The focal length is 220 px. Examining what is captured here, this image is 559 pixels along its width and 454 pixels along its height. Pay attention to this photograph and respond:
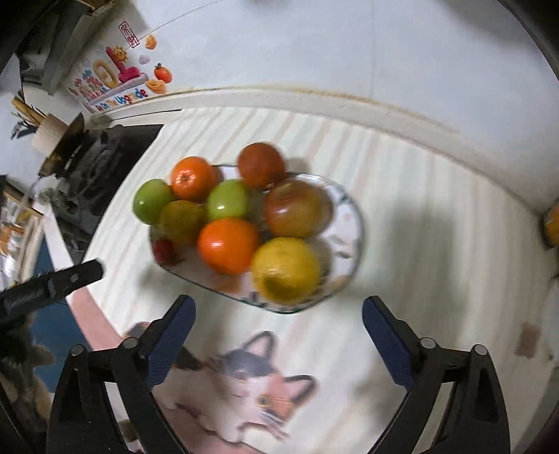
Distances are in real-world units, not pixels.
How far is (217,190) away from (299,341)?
185 mm

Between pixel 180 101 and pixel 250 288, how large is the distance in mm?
471

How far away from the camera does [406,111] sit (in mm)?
235

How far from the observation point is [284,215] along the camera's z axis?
7.71 inches

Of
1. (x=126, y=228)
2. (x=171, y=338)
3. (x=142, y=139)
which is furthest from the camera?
(x=142, y=139)

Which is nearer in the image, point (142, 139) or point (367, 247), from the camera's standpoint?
point (367, 247)

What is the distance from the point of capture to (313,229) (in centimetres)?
20.6

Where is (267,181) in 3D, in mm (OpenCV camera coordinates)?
(-11, -58, 219)

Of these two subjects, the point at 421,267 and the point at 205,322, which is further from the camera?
the point at 205,322

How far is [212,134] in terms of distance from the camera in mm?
354

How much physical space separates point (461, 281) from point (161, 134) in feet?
1.993

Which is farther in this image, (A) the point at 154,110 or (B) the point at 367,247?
(A) the point at 154,110

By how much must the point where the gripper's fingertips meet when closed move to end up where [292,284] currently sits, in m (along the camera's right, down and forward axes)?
(0.010, 0.001, 0.041)

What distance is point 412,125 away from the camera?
0.786 feet

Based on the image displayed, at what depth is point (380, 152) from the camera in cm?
26.8

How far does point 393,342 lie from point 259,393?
183 mm

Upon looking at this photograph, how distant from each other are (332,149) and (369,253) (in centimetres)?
15.8

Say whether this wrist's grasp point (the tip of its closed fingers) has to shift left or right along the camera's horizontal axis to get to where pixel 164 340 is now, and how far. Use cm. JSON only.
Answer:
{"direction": "left", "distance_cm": 5.1}

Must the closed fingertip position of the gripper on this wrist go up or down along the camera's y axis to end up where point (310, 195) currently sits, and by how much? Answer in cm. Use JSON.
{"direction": "up", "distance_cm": 7.5}

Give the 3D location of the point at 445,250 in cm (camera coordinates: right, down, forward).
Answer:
(20.2, 1.5, 20.3)

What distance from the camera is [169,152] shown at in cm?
36.8

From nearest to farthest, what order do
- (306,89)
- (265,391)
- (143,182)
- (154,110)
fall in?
(265,391) → (306,89) → (143,182) → (154,110)

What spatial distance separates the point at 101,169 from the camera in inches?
14.88

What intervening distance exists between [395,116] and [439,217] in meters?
0.157

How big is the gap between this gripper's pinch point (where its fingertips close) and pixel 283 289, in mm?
43

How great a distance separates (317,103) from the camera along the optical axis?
11.56 inches

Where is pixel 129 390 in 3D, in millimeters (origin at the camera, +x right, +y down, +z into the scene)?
(-47, 48, 43)
